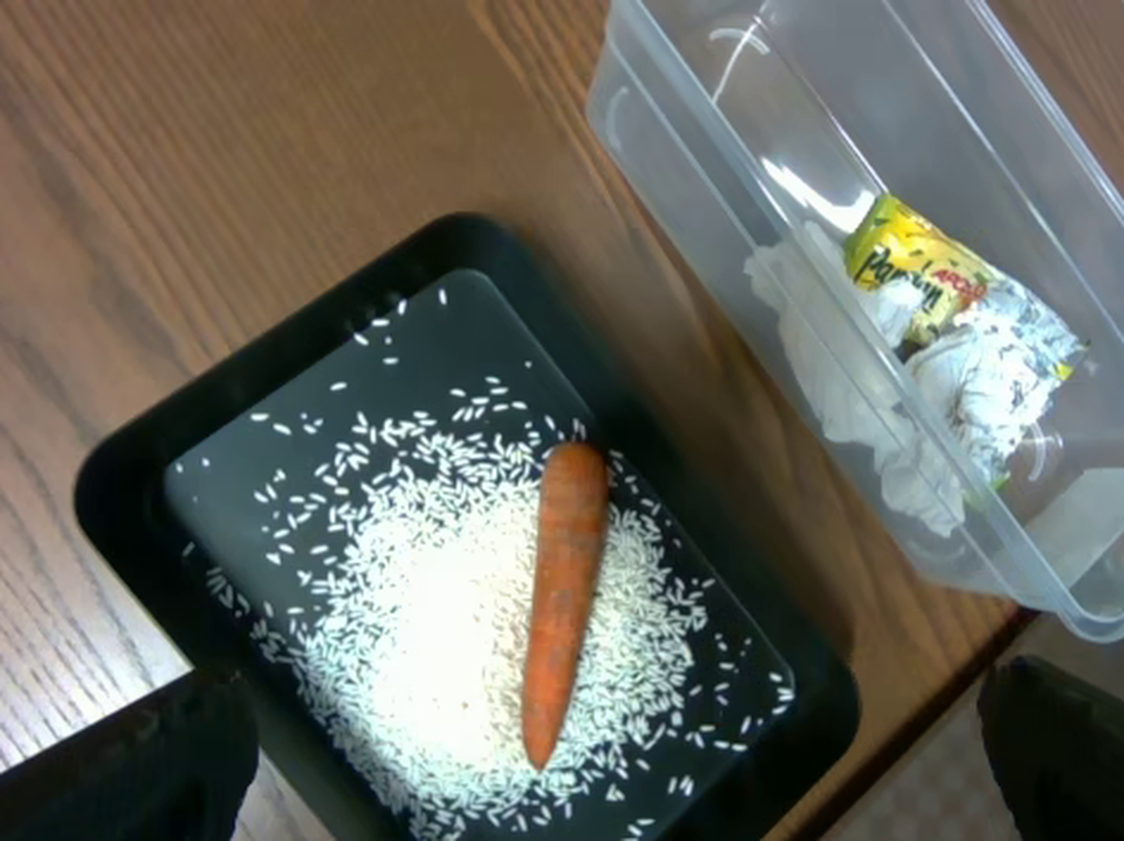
### If the image were cropped to keep only x >= width / 2, would the part of the black tray at 134,488 be cut out?
yes

### Were the photo reflected across its horizontal midline, where would the black tray at 134,488 end up, left or right?
left

